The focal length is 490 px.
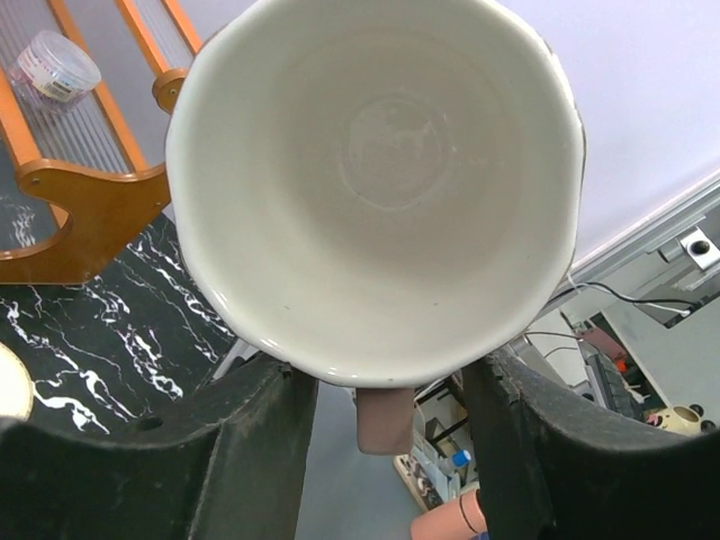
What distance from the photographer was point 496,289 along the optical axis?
0.340 feet

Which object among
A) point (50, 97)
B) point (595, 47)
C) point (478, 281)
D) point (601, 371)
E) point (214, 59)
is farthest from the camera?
point (601, 371)

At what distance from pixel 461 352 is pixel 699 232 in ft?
2.69

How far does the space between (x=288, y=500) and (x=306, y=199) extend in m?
0.07

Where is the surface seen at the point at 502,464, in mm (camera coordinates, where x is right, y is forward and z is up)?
(27, 89, -36)

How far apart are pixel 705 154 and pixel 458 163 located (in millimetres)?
821

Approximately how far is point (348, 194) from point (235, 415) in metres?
0.06

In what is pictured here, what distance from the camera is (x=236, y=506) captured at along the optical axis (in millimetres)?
74

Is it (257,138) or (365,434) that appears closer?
(257,138)

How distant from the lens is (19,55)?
47.3 centimetres

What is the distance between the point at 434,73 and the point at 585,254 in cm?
78.8

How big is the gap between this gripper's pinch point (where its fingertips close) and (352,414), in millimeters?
783

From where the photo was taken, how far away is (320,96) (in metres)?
0.10

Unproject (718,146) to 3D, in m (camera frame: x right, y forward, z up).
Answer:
(0.562, 0.716, 0.194)

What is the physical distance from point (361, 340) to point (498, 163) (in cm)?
4.9

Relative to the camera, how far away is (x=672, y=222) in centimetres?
73.3

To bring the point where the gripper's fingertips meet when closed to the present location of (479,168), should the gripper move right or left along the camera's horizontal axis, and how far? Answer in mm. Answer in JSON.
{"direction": "right", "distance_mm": 18}

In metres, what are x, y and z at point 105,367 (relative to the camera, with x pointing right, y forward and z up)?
(-0.282, 0.560, -0.108)

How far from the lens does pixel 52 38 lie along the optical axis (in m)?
0.48

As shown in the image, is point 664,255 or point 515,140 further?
point 664,255

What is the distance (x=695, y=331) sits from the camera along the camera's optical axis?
3108mm

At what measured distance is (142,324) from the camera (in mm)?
641

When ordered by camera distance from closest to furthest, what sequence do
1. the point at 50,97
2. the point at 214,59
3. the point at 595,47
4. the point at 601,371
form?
the point at 214,59 < the point at 50,97 < the point at 595,47 < the point at 601,371

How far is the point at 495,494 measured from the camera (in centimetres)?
9.6

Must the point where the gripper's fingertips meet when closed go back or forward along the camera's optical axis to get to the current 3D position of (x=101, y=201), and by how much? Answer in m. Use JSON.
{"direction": "forward", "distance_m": 0.347}

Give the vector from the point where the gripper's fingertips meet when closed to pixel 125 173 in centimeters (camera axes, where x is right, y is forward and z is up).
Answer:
(-23.7, 34.3, 11.3)

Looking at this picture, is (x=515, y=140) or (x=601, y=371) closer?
(x=515, y=140)
